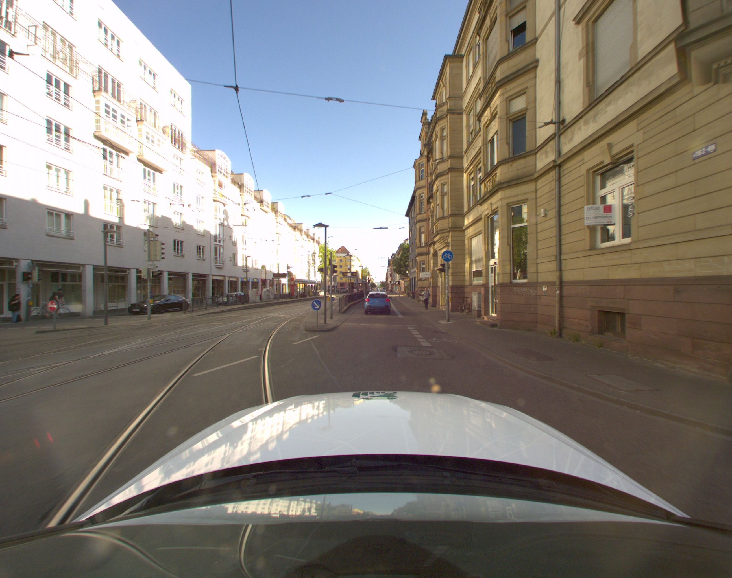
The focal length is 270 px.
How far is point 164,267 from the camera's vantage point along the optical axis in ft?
83.0

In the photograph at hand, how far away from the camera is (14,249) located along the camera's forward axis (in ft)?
48.9

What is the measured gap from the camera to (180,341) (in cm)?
741

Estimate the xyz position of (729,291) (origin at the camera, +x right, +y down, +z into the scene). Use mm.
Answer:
(5824, 64, 4452)

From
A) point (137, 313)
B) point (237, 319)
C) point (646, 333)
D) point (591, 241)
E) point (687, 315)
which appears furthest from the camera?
point (137, 313)

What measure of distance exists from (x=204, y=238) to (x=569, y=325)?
34500 millimetres

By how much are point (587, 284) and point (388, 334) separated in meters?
5.68

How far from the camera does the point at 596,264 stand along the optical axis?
7.25 meters

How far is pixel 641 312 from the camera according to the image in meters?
5.97

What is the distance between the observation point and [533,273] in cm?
981

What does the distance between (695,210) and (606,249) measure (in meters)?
1.98

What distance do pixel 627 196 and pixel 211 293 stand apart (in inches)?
1409

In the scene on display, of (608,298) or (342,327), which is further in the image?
(342,327)

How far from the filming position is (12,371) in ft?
15.2

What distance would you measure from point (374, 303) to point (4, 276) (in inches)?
905

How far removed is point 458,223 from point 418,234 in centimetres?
1434

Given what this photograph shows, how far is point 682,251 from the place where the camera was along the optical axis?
17.1ft

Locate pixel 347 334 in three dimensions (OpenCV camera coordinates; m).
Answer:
(-0.72, 1.42, 8.42)

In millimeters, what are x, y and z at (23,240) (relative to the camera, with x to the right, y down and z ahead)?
(-19411, -2564, 15267)

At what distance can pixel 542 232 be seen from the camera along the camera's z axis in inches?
373

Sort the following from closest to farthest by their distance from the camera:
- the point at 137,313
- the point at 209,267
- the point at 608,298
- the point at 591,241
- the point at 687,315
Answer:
the point at 687,315
the point at 608,298
the point at 591,241
the point at 137,313
the point at 209,267

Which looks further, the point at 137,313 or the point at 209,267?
the point at 209,267

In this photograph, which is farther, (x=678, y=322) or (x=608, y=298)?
(x=608, y=298)
